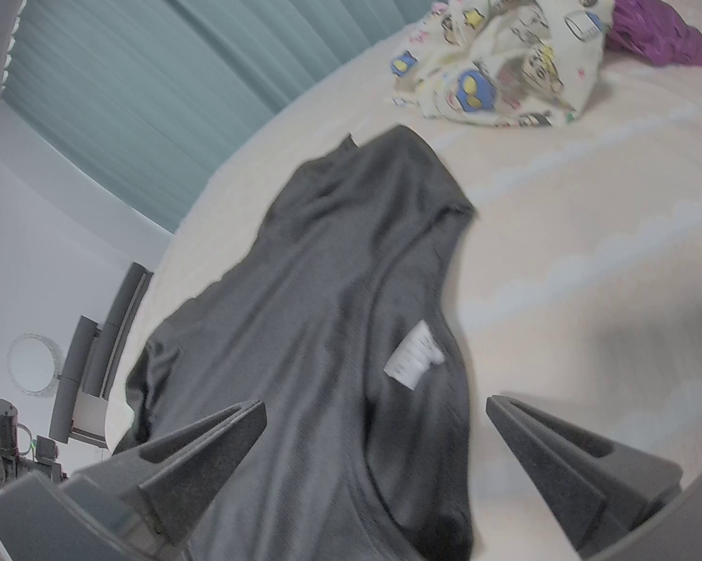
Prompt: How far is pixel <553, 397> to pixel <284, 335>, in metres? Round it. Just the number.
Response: 0.18

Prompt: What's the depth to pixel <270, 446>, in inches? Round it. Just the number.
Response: 6

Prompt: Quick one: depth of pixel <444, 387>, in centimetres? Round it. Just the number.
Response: 10

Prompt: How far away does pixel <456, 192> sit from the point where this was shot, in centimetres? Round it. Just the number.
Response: 15

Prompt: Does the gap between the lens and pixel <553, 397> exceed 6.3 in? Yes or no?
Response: No.

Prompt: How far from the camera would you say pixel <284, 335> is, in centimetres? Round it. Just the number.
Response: 19

